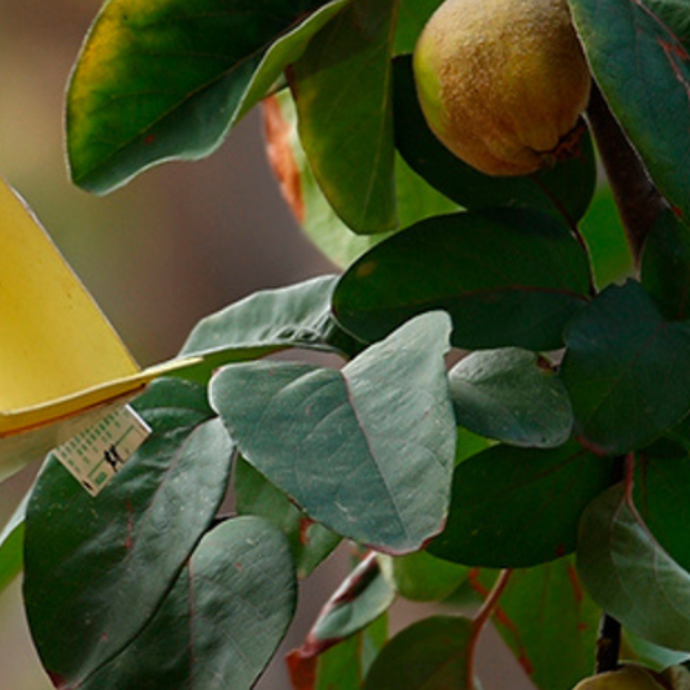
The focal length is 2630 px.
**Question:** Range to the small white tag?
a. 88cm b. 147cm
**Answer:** a.

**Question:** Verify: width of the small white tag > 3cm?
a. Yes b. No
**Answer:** b.

